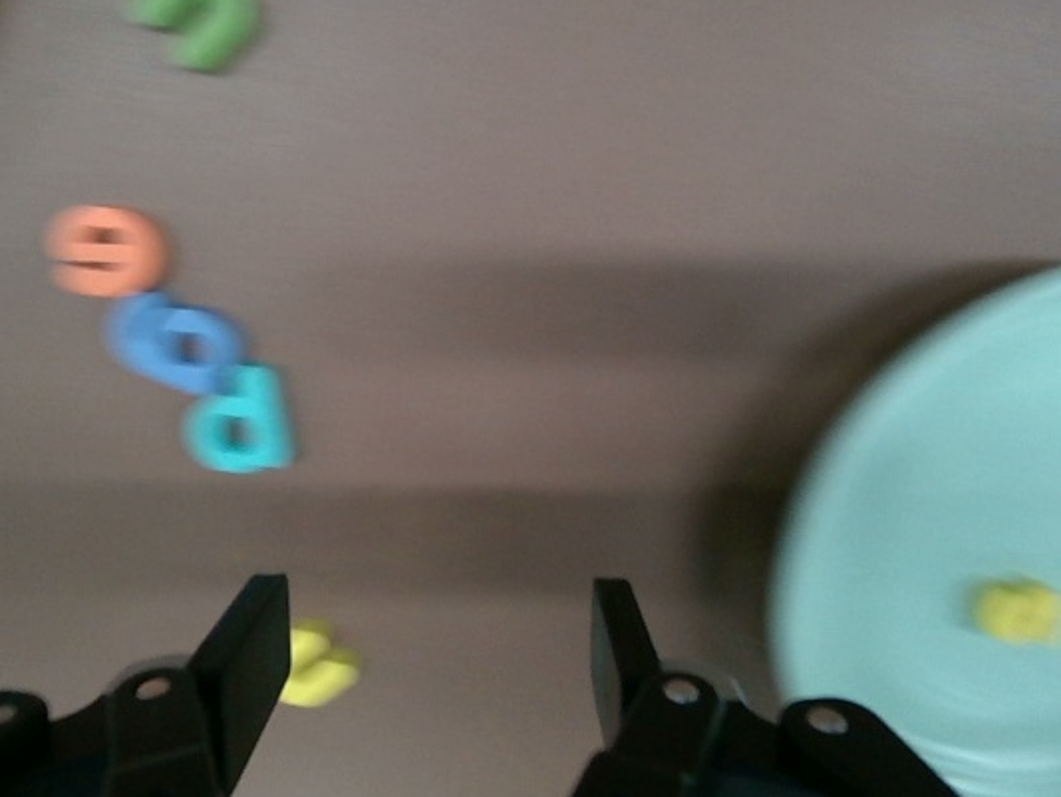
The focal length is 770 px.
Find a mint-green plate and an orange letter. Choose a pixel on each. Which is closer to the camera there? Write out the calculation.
Mint-green plate: pixel (970, 472), depth ≈ 23.6 cm
Orange letter: pixel (108, 251), depth ≈ 21.2 cm
Compare the depths: 21.2 < 23.6
Closer to the camera: orange letter
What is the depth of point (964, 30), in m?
0.216
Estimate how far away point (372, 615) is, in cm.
24.8
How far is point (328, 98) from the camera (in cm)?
21.5
